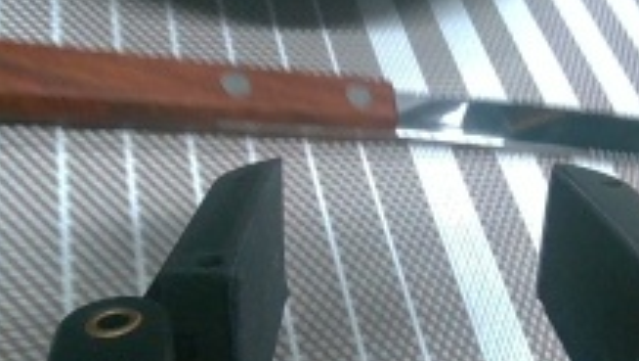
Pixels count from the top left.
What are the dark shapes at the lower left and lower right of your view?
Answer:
The gripper's fingers
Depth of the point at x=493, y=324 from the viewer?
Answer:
5.1 inches
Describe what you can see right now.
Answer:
A utensil with a riveted wooden handle and a shiny metal blade lies across a woven, striped surface, with two dark gripper fingers in the foreground and part of a dark object at the top edge.
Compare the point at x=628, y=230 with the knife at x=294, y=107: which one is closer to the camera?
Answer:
the point at x=628, y=230
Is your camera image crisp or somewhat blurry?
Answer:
It is somewhat blurry, with soft edges and little fine detail.
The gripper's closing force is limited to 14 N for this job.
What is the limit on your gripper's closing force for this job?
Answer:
My closing force is limited to 14 N.
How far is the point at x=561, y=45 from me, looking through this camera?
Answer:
7.3 inches
